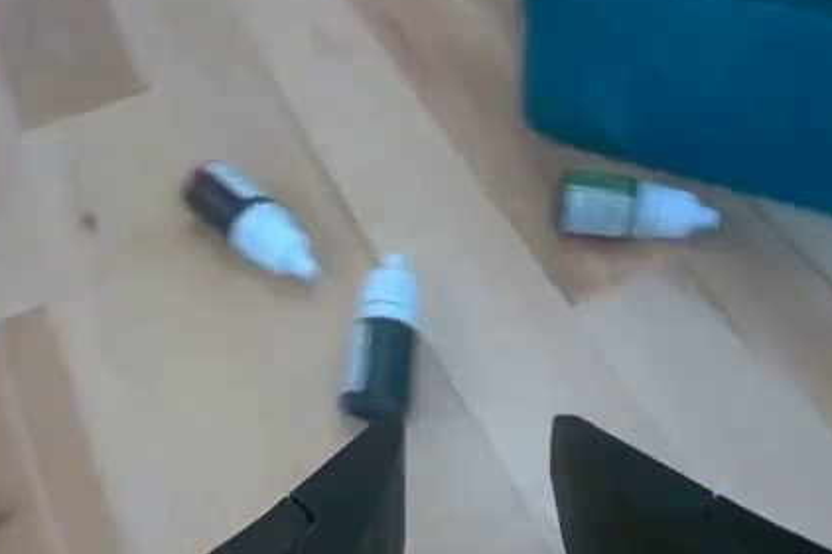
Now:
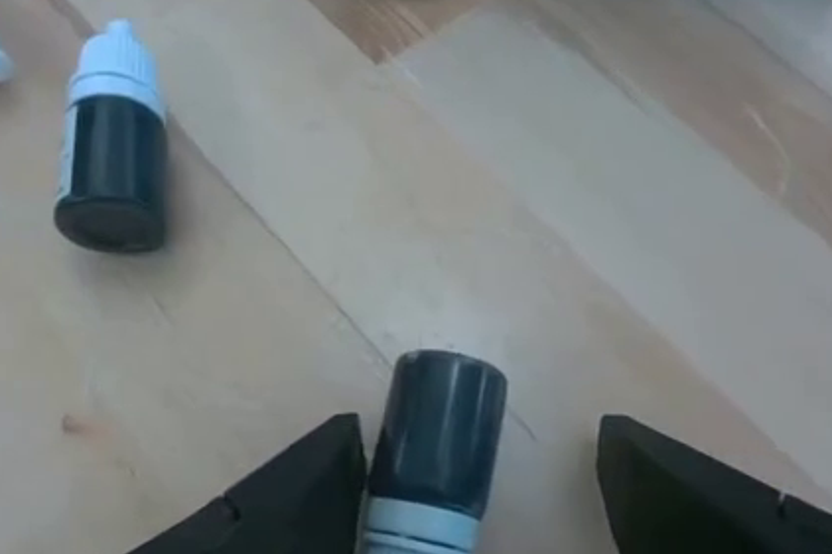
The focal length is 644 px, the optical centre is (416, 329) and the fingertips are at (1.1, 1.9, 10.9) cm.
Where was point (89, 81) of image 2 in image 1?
[377, 306]
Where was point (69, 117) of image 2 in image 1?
[358, 327]
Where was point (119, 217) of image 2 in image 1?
[380, 405]
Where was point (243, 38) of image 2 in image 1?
[475, 272]
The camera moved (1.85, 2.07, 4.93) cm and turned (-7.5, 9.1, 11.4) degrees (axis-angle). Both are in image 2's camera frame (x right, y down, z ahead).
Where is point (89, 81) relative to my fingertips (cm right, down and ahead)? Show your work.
Match in image 1: (377, 306)
Lens distortion: small
Without the rotation = (377, 306) rotated by (7.5, -9.1, -11.4) degrees = (259, 238)
Parallax in x = 259 − 89 = 170 px
Pixels from centre = 259 − 416 = -157 px
Depth = (focal length × move right − pixels from centre × move ahead) ÷ parallax = (644 × 1.85 − (-157) × 4.93) ÷ 170 = (1191.4 − (-774.01)) ÷ 170 = 1965.41 ÷ 170 = 11.6 cm
Right of the camera = (x − centre x) × depth ÷ focal length = (89 − 416) × 11.6 ÷ 644 = -5.9 cm
Down from the camera = (y − centre y) × depth ÷ focal length = (81 − 329) × 11.6 ÷ 644 = -4.5 cm
Offset = (right, down, depth) − fingertips = (-5.9, -4.5, 11.6) − (1.1, 1.9, 10.9) = (-7.0, -6.4, 0.7) cm
If I closed now, would that point be between the fingertips? no
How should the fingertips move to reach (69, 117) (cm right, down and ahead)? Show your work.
Match in image 1: (358, 327)
Lens distortion: small
Without the rotation = (358, 327) rotated by (7.5, -9.1, -11.4) degrees = (244, 264)
Parallax in x = 244 − 69 = 175 px
Pixels from centre = 244 − 416 = -172 px
Depth = (focal length × move right − pixels from centre × move ahead) ÷ parallax = (644 × 1.85 − (-172) × 4.93) ÷ 175 = (1191.4 − (-847.96)) ÷ 175 = 2039.36 ÷ 175 = 11.7 cm
Right of the camera = (x − centre x) × depth ÷ focal length = (69 − 416) × 11.7 ÷ 644 = -6.3 cm
Down from the camera = (y − centre y) × depth ÷ focal length = (117 − 329) × 11.7 ÷ 644 = -3.9 cm
Offset = (right, down, depth) − fingertips = (-6.3, -3.9, 11.7) − (1.1, 1.9, 10.9) = (-7.4, -5.8, 0.8) cm
If I closed now, would that point be between the fingertips? no
